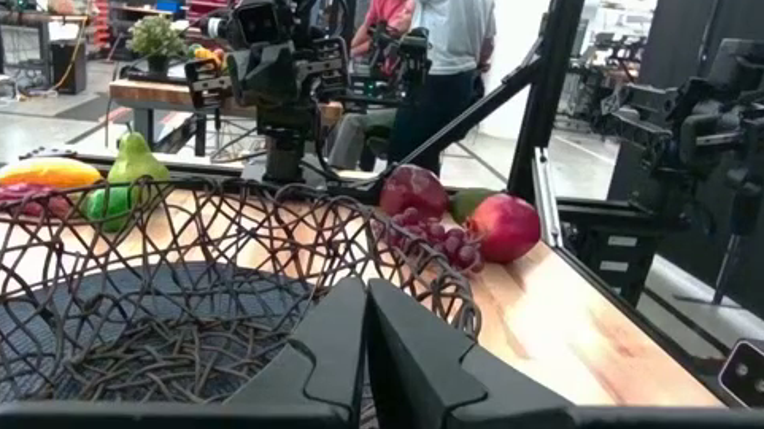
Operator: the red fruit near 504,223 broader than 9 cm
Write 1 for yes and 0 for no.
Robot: 0
